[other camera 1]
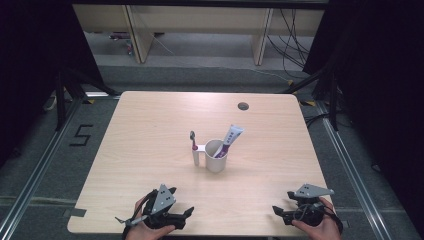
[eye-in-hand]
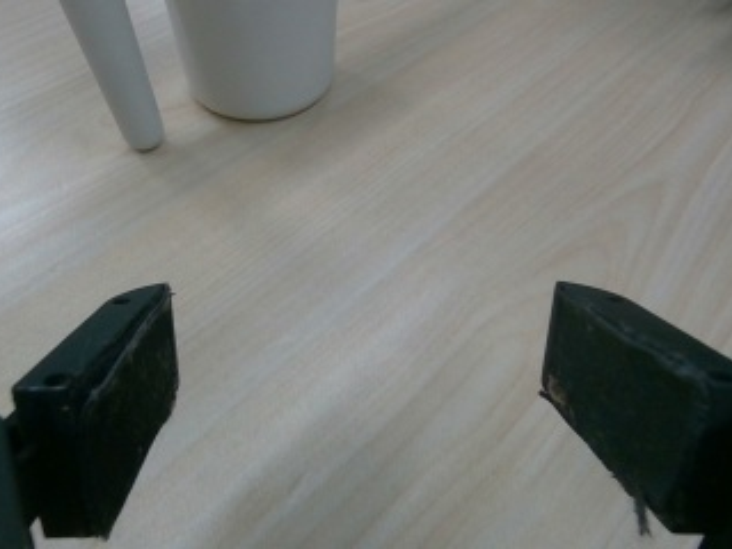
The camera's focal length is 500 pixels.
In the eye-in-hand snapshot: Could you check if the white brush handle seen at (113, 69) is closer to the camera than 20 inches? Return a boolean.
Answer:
true
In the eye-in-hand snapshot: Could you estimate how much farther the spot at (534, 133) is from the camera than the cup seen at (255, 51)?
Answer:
1.2 inches
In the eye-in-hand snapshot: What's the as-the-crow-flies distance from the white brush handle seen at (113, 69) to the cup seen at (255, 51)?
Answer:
2.2 inches
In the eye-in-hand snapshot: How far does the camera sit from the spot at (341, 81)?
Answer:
9.8 inches
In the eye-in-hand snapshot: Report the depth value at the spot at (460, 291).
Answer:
6.9 inches
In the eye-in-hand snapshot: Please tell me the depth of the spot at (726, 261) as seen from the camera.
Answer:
7.5 inches
